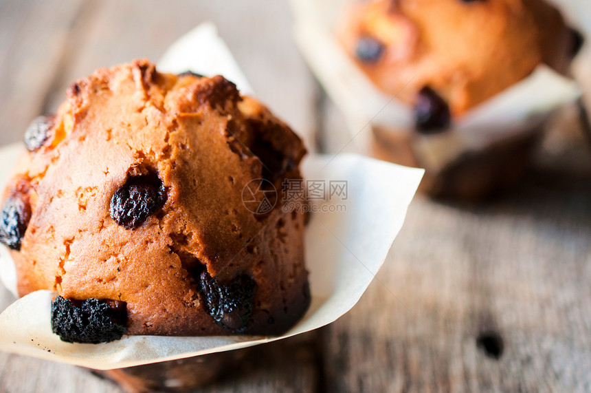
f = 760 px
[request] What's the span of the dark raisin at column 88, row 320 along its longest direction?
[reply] 0.016 metres.
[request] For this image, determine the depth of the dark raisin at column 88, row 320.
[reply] 0.161 metres.
